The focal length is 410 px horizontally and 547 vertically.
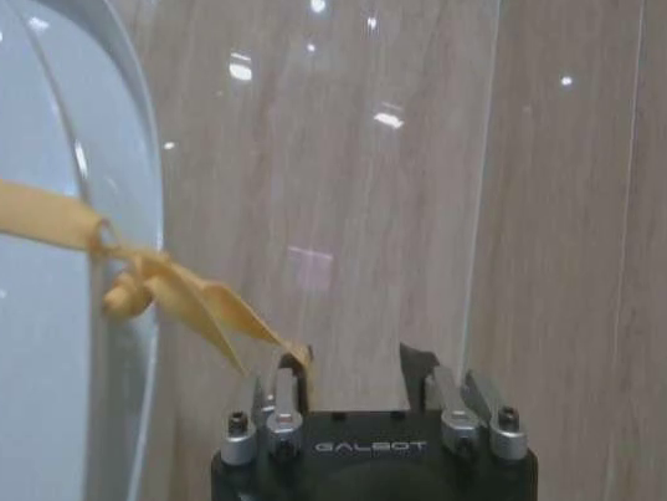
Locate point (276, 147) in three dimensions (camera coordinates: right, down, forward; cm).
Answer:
(-7.4, -10.0, 52.4)

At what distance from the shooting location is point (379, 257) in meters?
0.520

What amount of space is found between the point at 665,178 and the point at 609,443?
0.176 meters

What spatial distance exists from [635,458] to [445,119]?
14.19 inches

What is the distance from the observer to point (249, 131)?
1.716ft

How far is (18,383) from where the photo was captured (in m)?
0.166

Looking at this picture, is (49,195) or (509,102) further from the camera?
(509,102)

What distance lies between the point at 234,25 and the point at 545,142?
0.419 meters

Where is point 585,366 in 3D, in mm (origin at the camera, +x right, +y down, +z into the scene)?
(247, 85, 387)

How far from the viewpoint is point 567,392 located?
0.412 m

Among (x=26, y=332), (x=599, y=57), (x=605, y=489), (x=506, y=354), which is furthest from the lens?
(x=506, y=354)

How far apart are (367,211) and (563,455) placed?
29.8cm

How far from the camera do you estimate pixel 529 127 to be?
21.08 inches

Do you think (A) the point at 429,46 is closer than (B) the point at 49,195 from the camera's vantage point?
No

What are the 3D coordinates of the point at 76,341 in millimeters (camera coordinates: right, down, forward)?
(-109, 29, 173)

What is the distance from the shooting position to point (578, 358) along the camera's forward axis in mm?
398

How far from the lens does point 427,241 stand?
20.75 inches

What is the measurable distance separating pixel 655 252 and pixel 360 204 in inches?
12.18

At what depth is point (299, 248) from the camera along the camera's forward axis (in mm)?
512

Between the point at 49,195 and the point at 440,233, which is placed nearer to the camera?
the point at 49,195

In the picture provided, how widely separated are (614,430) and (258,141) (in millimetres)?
444

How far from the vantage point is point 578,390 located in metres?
0.395

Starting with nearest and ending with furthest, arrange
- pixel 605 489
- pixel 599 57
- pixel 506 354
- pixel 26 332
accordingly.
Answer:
1. pixel 26 332
2. pixel 605 489
3. pixel 599 57
4. pixel 506 354
